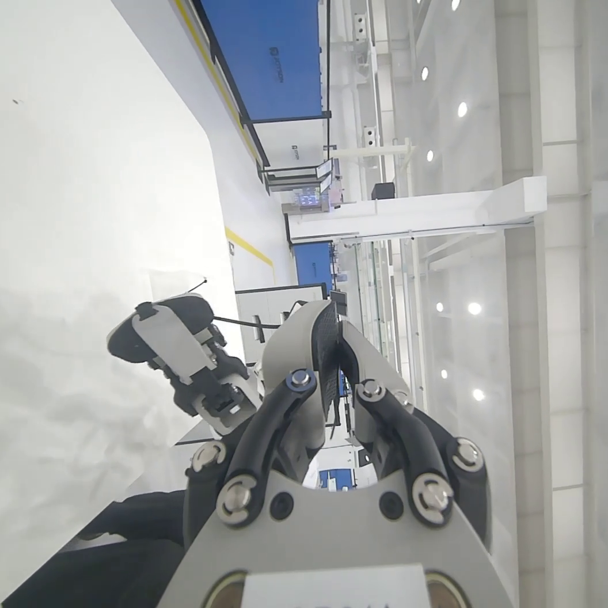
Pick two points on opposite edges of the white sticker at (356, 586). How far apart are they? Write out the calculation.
Physical size ~ 3.3 cm
Endpoints: (244, 586), (425, 586)
Apparent size = 425 - 244 = 181 px
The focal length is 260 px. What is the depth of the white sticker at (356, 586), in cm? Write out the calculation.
Depth = focal length * physical size / apparent size = 260 * 3.3 / 181 = 4.7 cm
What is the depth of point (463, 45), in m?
3.119
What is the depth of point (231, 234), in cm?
208.2
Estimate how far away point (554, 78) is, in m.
2.281
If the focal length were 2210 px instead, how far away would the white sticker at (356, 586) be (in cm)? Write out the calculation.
Depth = focal length * physical size / apparent size = 2210 * 3.3 / 181 = 40.3 cm
